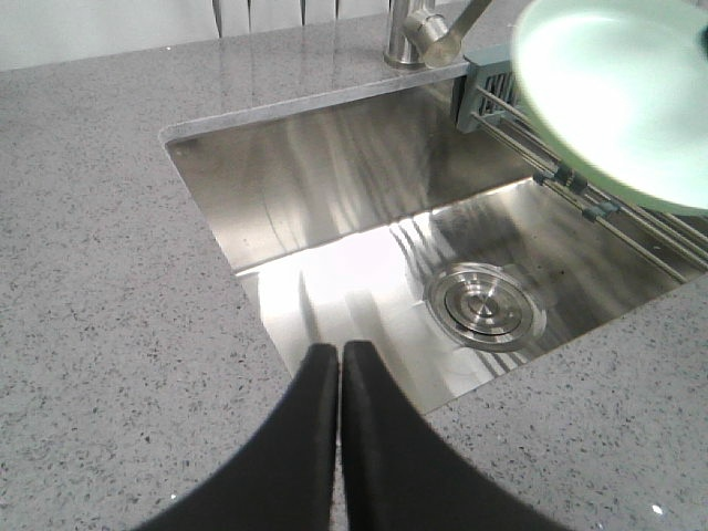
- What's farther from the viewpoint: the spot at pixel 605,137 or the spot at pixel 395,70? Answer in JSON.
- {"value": "spot at pixel 395,70"}
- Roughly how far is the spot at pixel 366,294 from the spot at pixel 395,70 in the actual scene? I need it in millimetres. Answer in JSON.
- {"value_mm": 258}
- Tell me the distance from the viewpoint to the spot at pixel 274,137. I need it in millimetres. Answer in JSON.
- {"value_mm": 558}
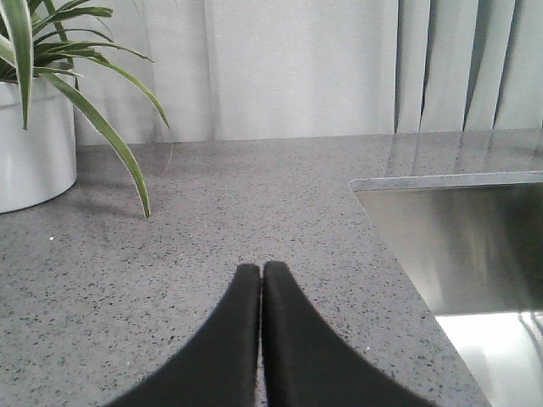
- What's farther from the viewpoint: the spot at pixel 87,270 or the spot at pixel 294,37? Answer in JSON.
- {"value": "spot at pixel 294,37"}
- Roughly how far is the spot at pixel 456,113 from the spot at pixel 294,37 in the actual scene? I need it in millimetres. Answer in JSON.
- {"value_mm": 281}
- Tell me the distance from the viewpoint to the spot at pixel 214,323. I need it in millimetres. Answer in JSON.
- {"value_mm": 83}
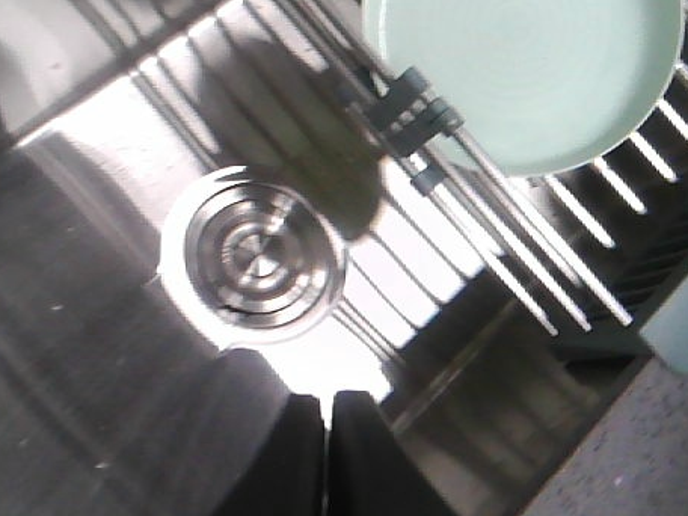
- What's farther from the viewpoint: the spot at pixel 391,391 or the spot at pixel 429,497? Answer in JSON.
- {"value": "spot at pixel 391,391"}
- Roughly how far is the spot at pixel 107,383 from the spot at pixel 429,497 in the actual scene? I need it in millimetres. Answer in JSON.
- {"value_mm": 448}
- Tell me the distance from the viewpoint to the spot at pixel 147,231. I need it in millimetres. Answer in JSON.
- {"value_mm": 523}
